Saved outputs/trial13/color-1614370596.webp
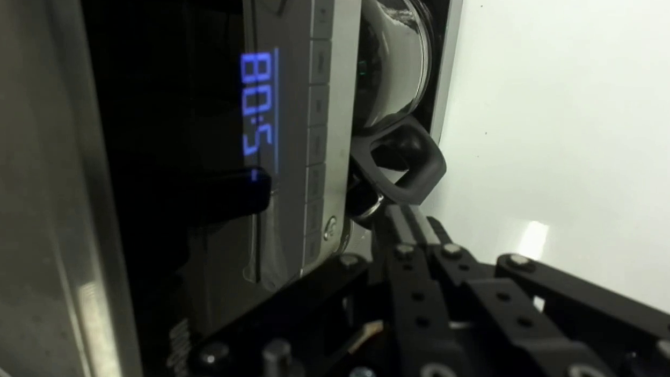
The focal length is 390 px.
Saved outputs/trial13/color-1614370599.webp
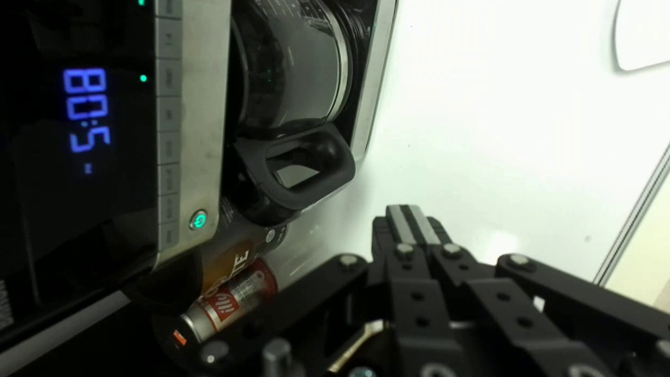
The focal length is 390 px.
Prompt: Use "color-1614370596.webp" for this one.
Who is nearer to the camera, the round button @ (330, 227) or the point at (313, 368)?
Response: I'd say the point at (313, 368).

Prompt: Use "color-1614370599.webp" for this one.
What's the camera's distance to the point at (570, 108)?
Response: About 33.9 centimetres from the camera.

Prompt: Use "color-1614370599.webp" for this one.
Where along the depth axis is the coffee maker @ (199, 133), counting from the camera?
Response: Close to 19.9 centimetres.

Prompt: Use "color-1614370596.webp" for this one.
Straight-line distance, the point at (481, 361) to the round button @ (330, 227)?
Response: ~11.5 centimetres

